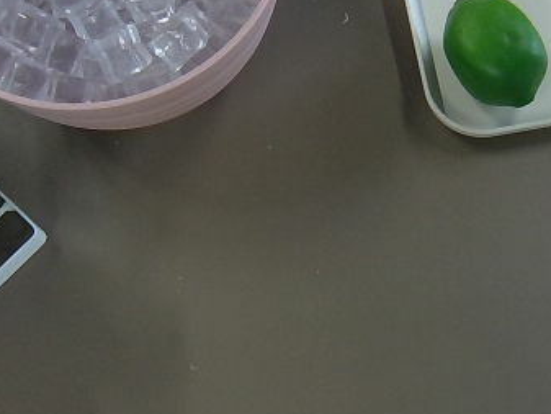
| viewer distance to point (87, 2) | 43 cm |
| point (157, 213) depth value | 46 cm |
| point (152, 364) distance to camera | 43 cm |
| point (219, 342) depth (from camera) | 43 cm |
